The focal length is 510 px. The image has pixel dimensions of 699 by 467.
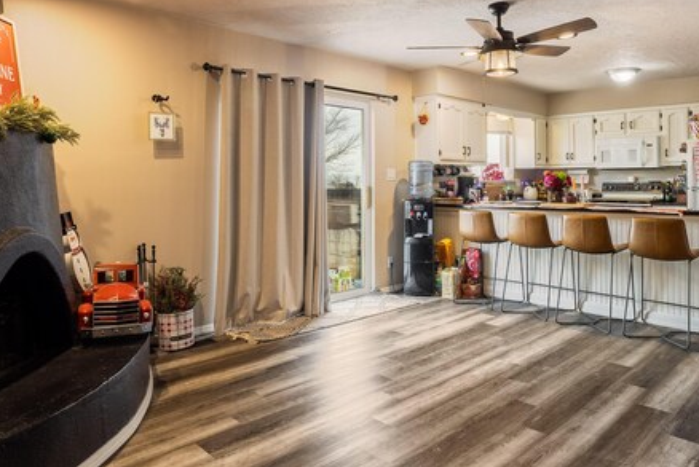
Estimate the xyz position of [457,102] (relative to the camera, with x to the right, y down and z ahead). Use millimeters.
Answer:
(1251, -1528, 5868)

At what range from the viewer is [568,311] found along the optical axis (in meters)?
4.81

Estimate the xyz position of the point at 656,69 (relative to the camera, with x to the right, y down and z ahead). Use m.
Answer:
(3.53, -1.90, 5.77)

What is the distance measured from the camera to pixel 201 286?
4.18 metres

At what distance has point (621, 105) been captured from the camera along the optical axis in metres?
6.81

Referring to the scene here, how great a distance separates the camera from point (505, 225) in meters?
5.27

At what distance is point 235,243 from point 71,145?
1446 millimetres

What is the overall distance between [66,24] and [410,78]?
11.8ft

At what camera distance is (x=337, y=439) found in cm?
253

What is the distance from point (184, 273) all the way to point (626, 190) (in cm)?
597

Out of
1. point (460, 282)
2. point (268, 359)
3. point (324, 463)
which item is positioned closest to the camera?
point (324, 463)

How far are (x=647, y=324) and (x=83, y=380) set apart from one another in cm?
420

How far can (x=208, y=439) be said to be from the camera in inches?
99.6

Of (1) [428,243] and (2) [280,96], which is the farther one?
(1) [428,243]

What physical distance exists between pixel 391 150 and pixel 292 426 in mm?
3594

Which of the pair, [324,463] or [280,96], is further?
[280,96]

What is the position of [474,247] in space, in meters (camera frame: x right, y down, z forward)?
(1.33, 0.14, 5.45)

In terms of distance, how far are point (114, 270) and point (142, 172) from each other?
2.82 ft

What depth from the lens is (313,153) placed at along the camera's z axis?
4.63m

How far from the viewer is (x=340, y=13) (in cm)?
380

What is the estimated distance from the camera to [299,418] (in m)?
2.75

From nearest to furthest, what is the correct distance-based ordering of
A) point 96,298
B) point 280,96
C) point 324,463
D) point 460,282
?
point 324,463 < point 96,298 < point 280,96 < point 460,282
